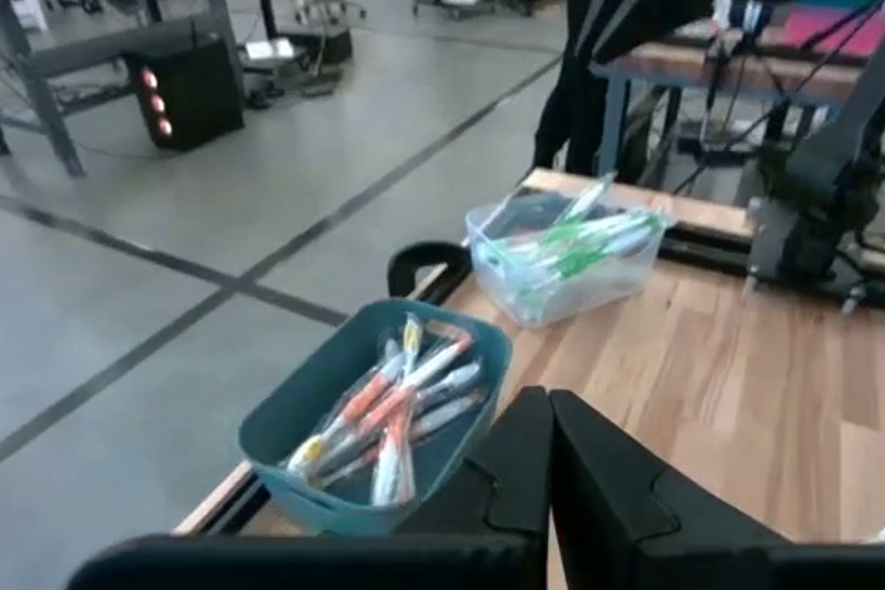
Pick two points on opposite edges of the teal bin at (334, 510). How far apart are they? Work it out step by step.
True size ~ 21.3 cm
Edge pixels: (281, 509), (479, 321)
Size in the image = sqrt((479 - 281)**2 + (509 - 321)**2) = 273 px
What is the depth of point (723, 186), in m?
2.614
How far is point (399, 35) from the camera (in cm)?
506.1
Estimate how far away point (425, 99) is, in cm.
388.9
